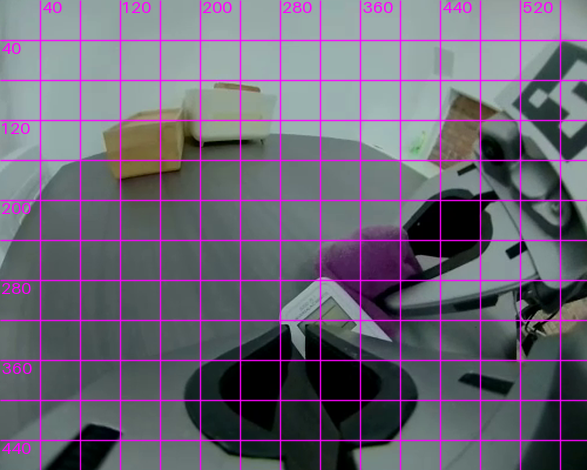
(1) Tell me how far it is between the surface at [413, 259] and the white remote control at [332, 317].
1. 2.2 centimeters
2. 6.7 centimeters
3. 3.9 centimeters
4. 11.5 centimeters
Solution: 2.
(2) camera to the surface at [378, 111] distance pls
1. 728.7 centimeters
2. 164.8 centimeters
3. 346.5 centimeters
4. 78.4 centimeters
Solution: 4.
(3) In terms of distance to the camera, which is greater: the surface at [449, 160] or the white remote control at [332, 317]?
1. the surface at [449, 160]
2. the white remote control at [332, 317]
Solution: 1.
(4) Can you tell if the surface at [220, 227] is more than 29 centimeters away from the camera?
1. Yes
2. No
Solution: 2.
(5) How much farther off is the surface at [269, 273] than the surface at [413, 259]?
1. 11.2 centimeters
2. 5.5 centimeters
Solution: 2.
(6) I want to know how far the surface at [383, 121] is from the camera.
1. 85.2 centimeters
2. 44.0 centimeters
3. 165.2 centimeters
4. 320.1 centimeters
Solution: 1.
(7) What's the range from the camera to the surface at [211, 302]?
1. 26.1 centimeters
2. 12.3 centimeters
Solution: 2.
